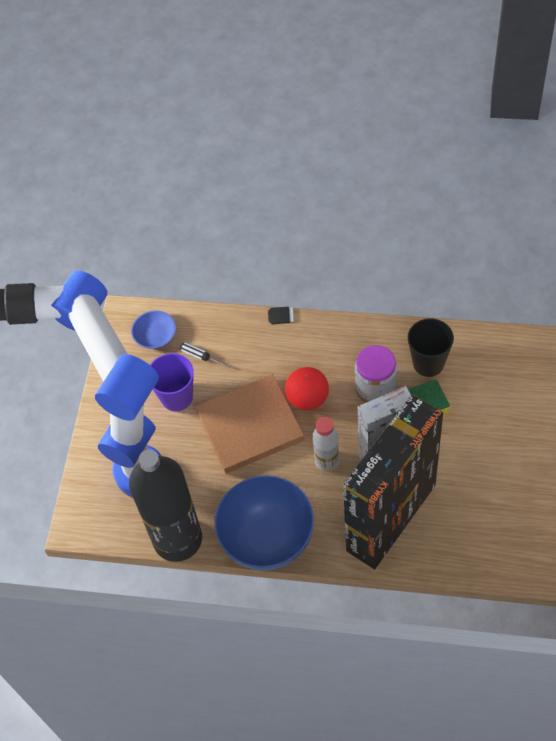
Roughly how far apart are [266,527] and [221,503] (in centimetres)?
10.0

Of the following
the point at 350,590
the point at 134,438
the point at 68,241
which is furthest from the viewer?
the point at 68,241

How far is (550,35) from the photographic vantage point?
3.29m

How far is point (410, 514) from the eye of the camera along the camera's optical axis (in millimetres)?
2020

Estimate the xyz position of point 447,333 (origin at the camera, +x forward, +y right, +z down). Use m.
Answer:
(2.152, 0.308, -0.067)

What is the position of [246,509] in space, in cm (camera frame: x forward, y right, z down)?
(206.4, -5.5, 24.2)

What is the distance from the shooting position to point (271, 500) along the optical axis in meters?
2.07

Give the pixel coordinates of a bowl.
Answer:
(264,522)

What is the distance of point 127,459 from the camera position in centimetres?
197.6

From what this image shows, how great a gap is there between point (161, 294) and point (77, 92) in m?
0.85

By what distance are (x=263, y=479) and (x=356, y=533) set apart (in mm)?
207

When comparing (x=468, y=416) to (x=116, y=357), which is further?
(x=468, y=416)

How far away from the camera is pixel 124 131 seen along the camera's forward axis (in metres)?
3.68

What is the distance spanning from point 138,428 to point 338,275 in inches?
59.84

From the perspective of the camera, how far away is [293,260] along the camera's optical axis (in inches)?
133.20

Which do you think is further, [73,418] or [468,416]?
[73,418]

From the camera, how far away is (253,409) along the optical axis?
2159mm

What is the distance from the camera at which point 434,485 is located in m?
2.07

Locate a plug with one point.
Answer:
(280, 315)
